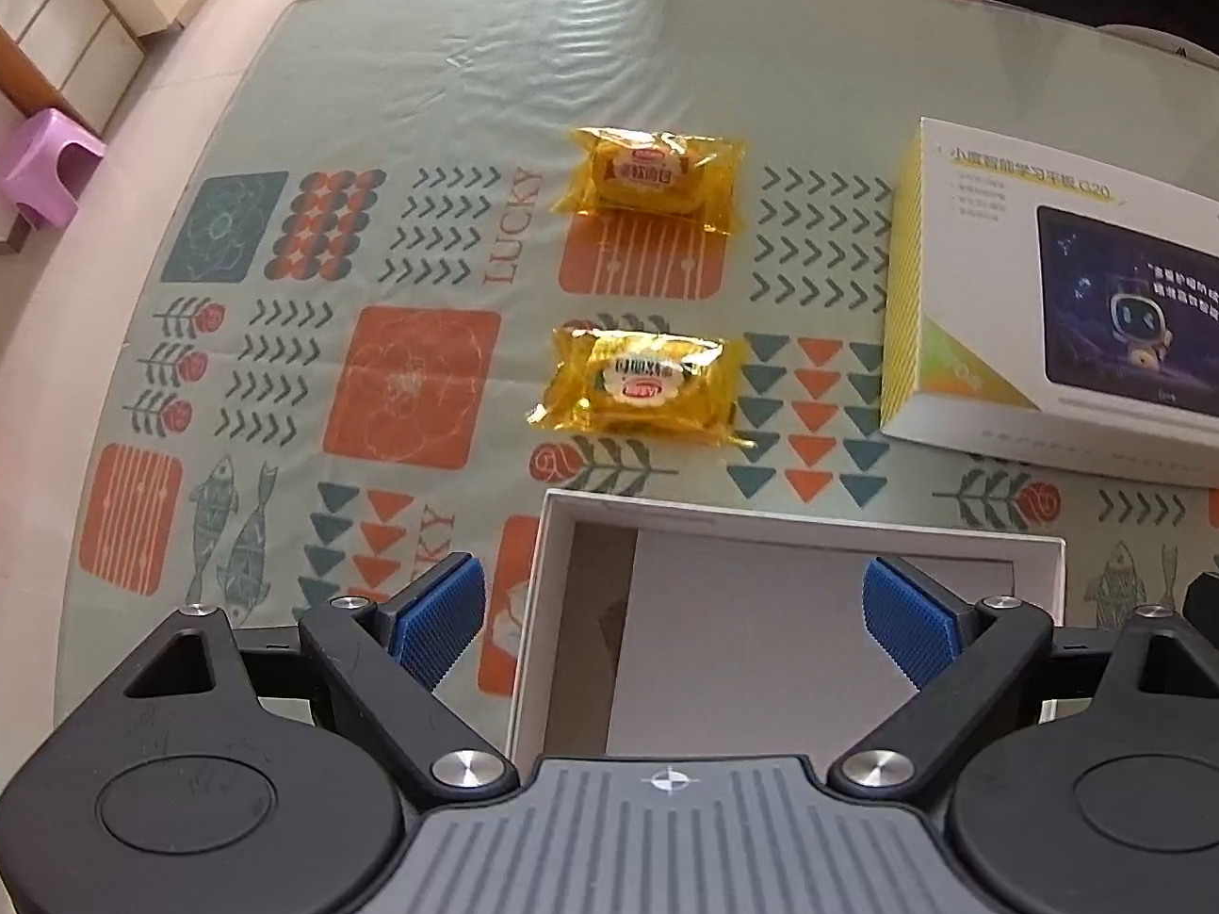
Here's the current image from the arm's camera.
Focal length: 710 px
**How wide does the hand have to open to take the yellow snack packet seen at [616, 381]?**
about 0.054 metres

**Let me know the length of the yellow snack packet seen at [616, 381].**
about 0.096 metres

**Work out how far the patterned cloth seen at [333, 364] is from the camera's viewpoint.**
about 0.413 metres

